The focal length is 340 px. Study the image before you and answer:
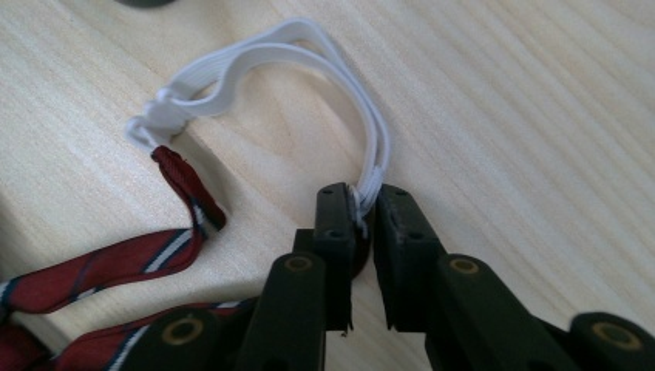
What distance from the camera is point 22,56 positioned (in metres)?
0.108

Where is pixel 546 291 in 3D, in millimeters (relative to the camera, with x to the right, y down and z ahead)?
(77, 37, 117)

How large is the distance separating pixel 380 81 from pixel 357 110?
0.012 metres

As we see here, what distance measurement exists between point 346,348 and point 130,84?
0.115 m

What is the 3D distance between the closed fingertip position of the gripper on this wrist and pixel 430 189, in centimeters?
2.7

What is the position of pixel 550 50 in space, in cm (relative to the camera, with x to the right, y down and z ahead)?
(7.6, -4.6, 11.3)

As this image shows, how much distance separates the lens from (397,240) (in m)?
0.071

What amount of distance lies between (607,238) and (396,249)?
9.5 cm

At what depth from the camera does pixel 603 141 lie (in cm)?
11.5

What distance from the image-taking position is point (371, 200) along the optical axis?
0.091 m

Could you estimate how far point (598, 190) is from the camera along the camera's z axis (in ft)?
0.380

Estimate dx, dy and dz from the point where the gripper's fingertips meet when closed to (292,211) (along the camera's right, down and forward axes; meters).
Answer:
(-0.020, 0.002, 0.001)

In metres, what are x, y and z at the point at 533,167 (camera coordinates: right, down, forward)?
(0.071, -0.006, 0.115)

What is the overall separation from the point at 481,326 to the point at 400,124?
7.4 centimetres

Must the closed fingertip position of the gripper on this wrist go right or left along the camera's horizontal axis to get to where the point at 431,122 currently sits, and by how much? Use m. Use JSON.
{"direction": "right", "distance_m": 0.026}

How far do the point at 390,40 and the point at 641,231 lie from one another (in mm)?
110

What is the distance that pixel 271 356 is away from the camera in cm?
4.8

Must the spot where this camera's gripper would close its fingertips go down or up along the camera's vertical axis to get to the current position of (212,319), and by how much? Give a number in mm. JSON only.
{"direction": "down", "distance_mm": 16}

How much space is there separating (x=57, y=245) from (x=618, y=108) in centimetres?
19.5

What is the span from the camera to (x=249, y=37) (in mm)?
108

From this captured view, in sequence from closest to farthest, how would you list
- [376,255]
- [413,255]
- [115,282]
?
[413,255] < [376,255] < [115,282]

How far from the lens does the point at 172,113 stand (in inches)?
4.27

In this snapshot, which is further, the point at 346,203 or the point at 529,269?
the point at 529,269

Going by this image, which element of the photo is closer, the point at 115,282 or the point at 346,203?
the point at 346,203

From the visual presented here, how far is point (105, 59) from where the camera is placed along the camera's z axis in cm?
10.9

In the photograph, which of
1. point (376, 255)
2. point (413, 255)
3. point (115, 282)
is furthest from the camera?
point (115, 282)
